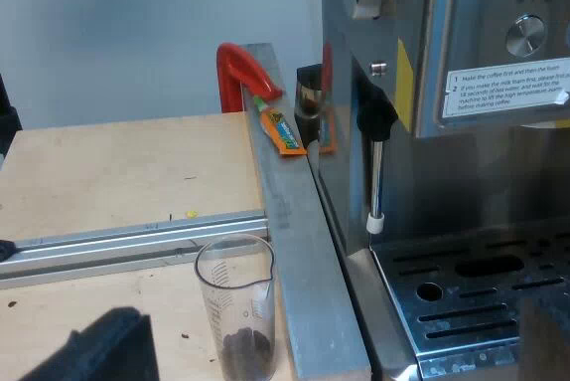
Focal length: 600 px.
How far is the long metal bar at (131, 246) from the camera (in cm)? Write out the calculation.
Physical size ≈ 3.8 cm
Endpoints: (129, 227), (135, 269)
Size in the image = √((135 − 129)² + (269 − 227)²) = 42 px
Distance = focal length × physical size / size in the image = 600 × 3.8 / 42 = 54.3 cm
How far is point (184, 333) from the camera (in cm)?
49.0
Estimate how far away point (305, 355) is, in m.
0.409
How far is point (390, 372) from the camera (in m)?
0.399
